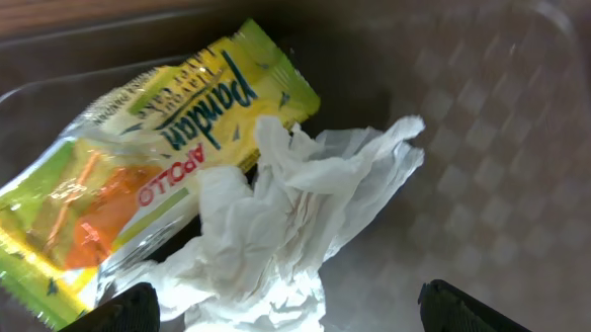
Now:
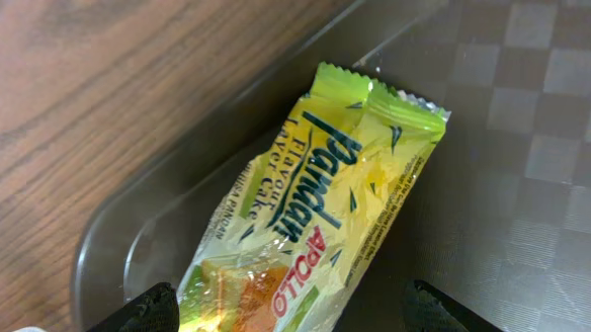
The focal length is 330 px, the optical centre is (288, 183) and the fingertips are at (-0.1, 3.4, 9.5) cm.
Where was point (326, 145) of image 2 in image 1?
[229, 84]
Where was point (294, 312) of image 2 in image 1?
[159, 204]
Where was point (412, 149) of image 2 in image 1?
[293, 113]
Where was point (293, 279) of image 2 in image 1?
[164, 179]
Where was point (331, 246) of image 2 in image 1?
[208, 161]
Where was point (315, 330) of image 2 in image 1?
[177, 220]
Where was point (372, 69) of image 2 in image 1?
[287, 47]
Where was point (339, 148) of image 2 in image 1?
[238, 90]
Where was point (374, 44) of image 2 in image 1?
[299, 31]
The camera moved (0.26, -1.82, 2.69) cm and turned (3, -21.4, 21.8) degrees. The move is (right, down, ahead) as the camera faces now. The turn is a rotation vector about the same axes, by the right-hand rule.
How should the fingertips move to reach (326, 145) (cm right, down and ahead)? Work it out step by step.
In image 1: (229, 84)
Lens distortion: small
Corrected for the turn = (229, 84) rotated by (-3, 21.4, -21.8) degrees = (322, 109)
Disparity in y = 109 − 145 = -36 px
Pixels from centre = 109 − 183 = -74 px
Depth = (focal length × move down − pixels from centre × move ahead) / disparity = (330 × (-1.82) − (-74) × 2.69) / (-36) = (-600.6 − (-199.06)) / (-36) = -401.54 / (-36) = 11.2 cm
Right of the camera = (x − centre x) × depth / focal length = (326 − 288) × 11.2 / 330 = 1.3 cm
Down from the camera = (y − centre y) × depth / focal length = (145 − 183) × 11.2 / 330 = -1.3 cm
Offset = (right, down, depth) − fingertips = (1.3, -1.3, 11.2) − (-0.1, 3.4, 9.5) = (1.4, -4.7, 1.7) cm
Between the fingers? no
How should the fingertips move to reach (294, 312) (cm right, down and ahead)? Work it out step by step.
In image 1: (159, 204)
Lens distortion: small
Corrected for the turn = (159, 204) rotated by (-3, 21.4, -21.8) degrees = (304, 241)
Disparity in y = 241 − 312 = -71 px
Pixels from centre = 241 − 183 = 58 px
Depth = (focal length × move down − pixels from centre × move ahead) / disparity = (330 × (-1.82) − 58 × 2.69) / (-71) = (-600.6 − 156.02) / (-71) = -756.62 / (-71) = 10.7 cm
Right of the camera = (x − centre x) × depth / focal length = (294 − 288) × 10.7 / 330 = 0.2 cm
Down from the camera = (y − centre y) × depth / focal length = (312 − 183) × 10.7 / 330 = 4.2 cm
Offset = (right, down, depth) − fingertips = (0.2, 4.2, 10.7) − (-0.1, 3.4, 9.5) = (0.3, 0.8, 1.2) cm
Between the fingers? maybe
